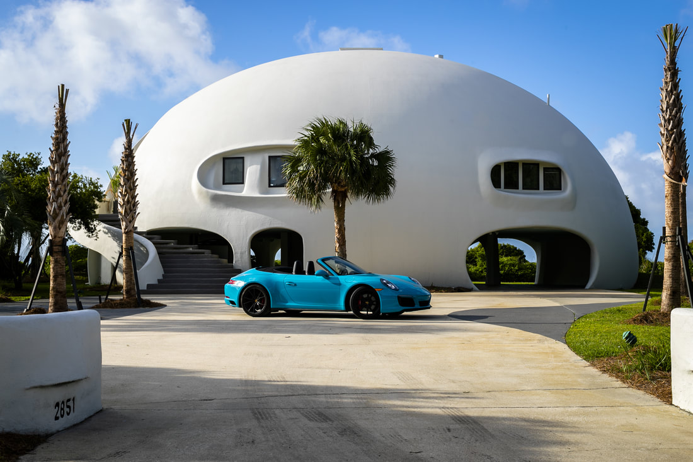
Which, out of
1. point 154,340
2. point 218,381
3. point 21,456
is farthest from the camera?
point 154,340

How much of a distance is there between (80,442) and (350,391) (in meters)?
2.45

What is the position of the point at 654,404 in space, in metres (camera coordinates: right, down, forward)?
(2.65, 1.49, 5.21)

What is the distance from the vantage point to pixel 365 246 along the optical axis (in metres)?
24.6

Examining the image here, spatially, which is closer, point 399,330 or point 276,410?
point 276,410

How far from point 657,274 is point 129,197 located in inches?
976

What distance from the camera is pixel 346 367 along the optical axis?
694 cm

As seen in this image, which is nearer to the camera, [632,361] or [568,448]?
[568,448]

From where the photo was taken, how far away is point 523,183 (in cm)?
2600

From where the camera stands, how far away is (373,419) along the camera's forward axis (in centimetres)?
479

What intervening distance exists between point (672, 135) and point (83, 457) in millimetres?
11327

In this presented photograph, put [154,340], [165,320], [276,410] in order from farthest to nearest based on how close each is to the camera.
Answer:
[165,320] → [154,340] → [276,410]

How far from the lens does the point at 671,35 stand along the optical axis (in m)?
11.5

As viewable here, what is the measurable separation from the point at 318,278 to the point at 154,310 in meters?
5.16

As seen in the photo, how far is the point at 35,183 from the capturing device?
22438 millimetres

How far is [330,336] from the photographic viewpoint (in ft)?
31.3

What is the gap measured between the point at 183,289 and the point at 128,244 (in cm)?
605

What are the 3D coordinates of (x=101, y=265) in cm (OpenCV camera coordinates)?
(-1229, 174, 3047)

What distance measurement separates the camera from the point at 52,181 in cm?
1404

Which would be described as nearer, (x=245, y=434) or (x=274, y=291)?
(x=245, y=434)

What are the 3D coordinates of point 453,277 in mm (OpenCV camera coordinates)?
(4339, 1894, 24656)

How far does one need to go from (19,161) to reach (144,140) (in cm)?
602

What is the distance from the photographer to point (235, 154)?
25641 millimetres
